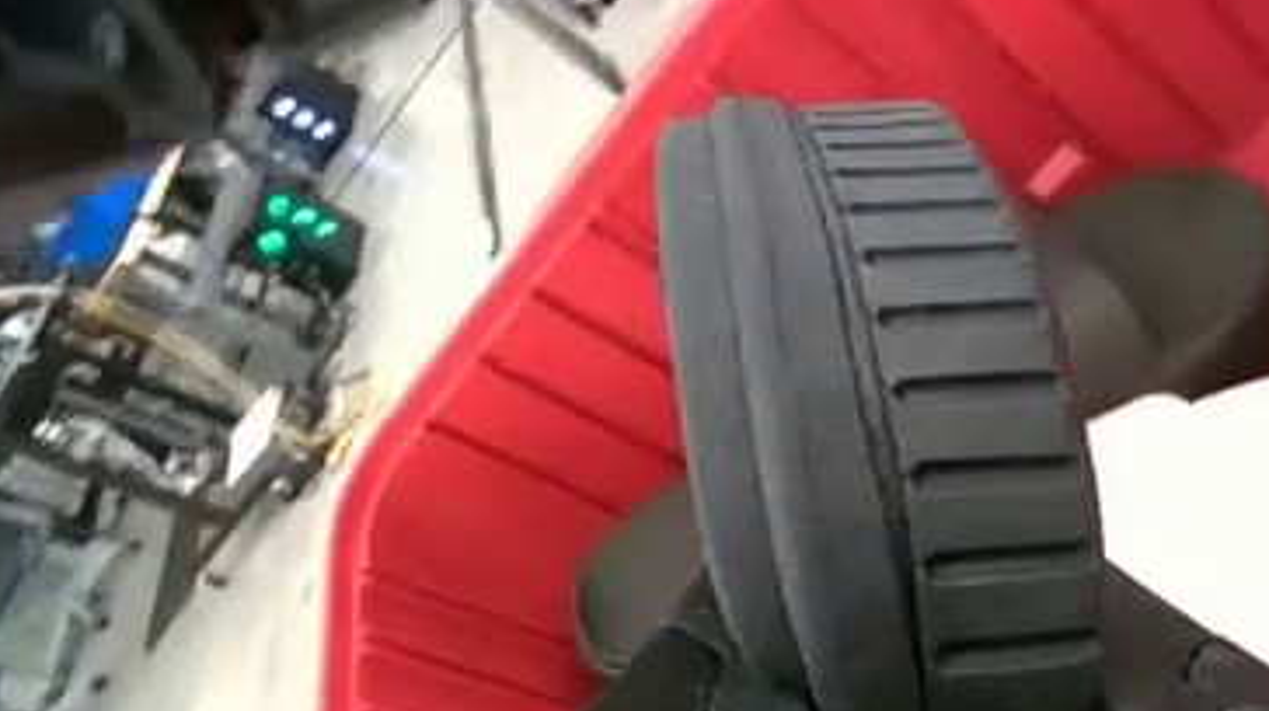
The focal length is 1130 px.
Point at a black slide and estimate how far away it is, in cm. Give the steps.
Location: (883, 392)
Edge pixels: (703, 550), (1094, 497)
Size in pixels = sqrt((1094 - 703)^2 + (550 - 497)^2) = 395 px
Physical size ≈ 2.7 cm
Depth = focal length * physical size / size in pixels = 1130 * 2.7 / 395 = 7.7 cm
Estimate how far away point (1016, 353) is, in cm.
7.7
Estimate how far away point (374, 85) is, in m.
5.80
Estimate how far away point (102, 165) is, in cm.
16.5
